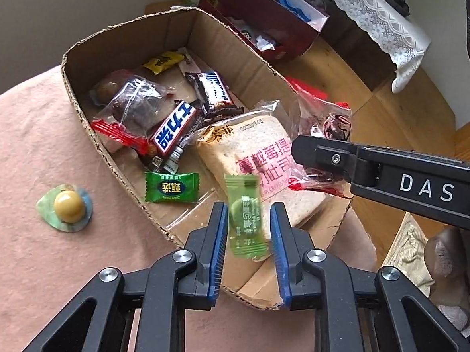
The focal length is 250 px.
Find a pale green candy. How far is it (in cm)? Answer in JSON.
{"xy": [246, 216], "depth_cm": 12.1}
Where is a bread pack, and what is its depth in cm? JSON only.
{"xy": [254, 153], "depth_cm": 20.7}
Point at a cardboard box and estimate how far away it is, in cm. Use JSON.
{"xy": [110, 41], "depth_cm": 19.3}
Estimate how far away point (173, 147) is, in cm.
20.4
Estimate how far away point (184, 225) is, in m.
0.192
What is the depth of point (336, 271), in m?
0.070
